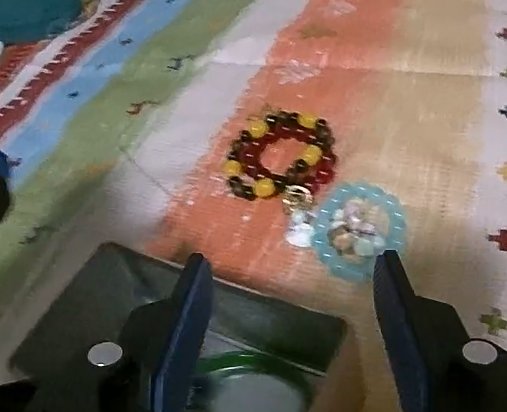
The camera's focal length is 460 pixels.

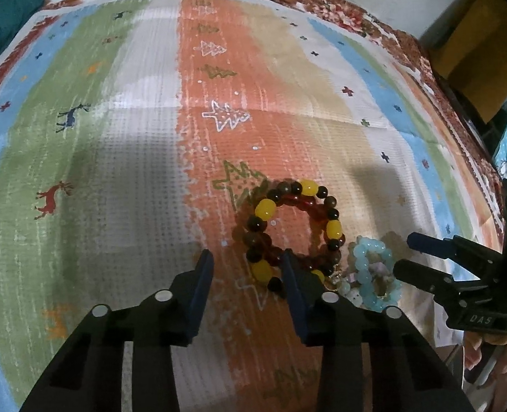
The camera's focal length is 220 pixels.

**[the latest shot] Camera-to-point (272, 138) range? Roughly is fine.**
approximately 184 millimetres

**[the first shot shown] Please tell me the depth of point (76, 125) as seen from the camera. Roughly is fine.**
approximately 456 millimetres

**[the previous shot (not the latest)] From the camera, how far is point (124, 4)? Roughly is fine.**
approximately 676 millimetres

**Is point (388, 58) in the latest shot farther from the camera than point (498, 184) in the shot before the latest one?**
yes

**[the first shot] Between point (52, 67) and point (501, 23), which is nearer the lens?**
point (501, 23)

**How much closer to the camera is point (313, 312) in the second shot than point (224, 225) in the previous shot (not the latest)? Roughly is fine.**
239 millimetres

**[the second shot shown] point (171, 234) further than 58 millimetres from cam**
yes

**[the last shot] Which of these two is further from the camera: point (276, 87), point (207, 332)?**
point (276, 87)

